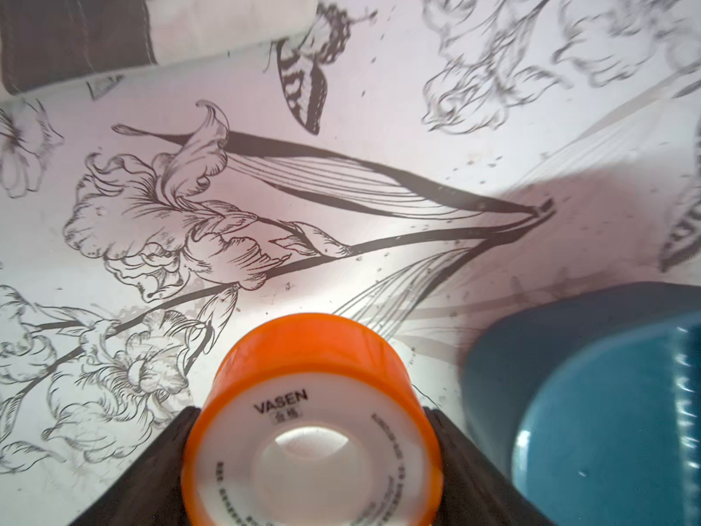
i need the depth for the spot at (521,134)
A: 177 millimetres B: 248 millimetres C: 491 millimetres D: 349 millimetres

A

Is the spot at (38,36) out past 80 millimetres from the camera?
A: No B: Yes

B

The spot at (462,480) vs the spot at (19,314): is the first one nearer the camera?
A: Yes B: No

A

